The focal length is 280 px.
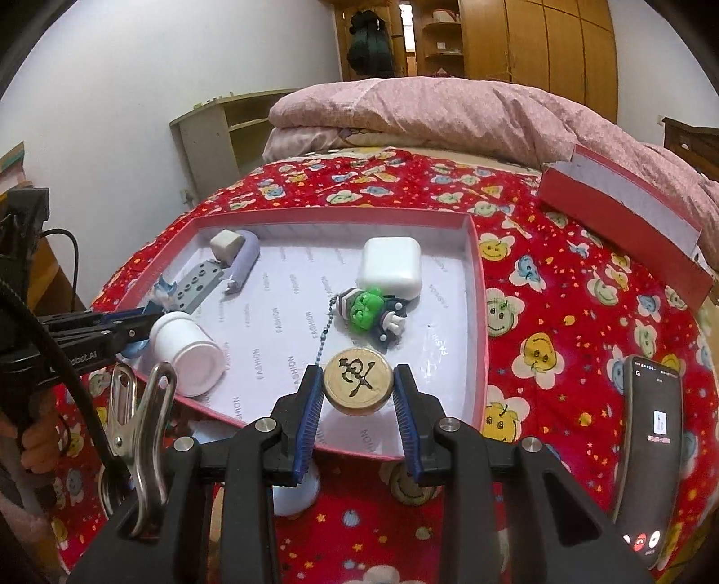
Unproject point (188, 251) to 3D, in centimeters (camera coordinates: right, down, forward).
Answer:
(-18.7, -5.5, 25.6)

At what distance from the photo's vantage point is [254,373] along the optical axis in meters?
0.161

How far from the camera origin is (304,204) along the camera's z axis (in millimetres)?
318

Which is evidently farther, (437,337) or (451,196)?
(451,196)

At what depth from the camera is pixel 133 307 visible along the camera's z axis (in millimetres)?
193

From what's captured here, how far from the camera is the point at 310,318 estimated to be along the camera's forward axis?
185 millimetres

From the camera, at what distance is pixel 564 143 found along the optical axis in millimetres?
418

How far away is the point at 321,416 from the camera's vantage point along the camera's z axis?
0.140m

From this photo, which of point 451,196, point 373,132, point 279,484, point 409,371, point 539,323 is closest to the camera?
point 279,484

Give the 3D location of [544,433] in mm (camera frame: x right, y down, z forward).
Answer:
(100, 71, 113)

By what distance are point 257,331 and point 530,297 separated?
195 mm

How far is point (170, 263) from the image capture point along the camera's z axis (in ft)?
0.772

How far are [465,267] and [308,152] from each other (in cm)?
67.5

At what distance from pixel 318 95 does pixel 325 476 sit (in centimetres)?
86.4

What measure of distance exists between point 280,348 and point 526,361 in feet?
0.509

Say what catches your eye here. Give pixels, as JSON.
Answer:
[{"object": "phone", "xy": [651, 457]}, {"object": "red box lid", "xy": [629, 215]}]

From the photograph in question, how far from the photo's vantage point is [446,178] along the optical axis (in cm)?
35.8

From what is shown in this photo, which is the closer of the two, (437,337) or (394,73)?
(437,337)
